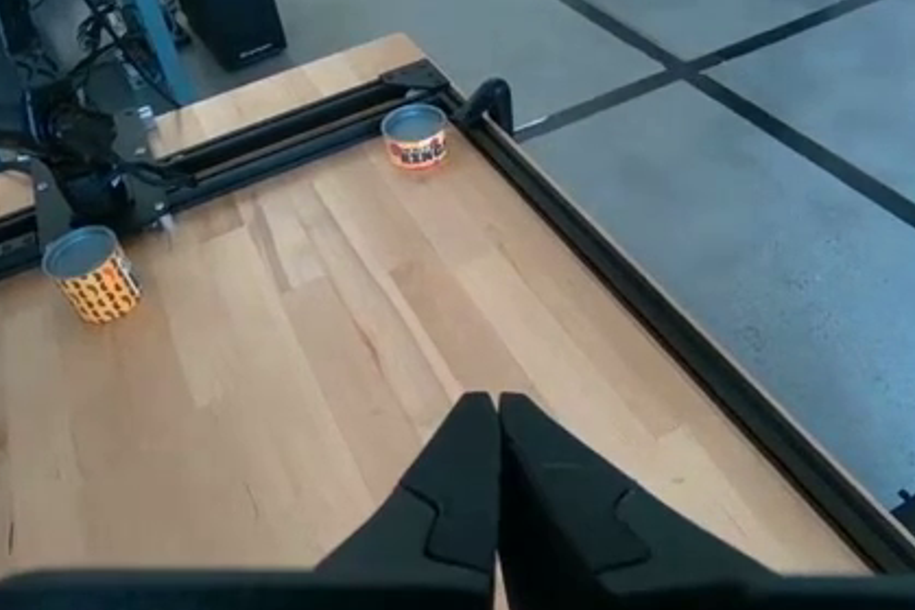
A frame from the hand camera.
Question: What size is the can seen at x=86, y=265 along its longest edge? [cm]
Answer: Around 8.6 centimeters.

